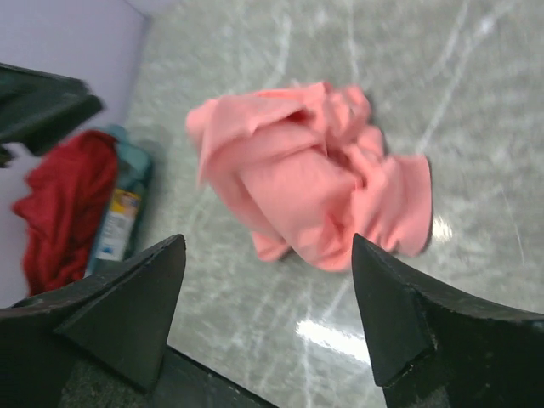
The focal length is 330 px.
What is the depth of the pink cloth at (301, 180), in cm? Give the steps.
Real size ~ 22.0 cm
Endpoints: (216, 193), (427, 162)
Apparent size = sqrt((427 - 216)**2 + (193 - 162)**2) = 213 px
Distance = focal length * real size / apparent size = 330 * 22.0 / 213 = 34.1 cm
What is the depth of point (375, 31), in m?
0.410
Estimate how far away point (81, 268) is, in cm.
56.0
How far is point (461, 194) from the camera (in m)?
0.311
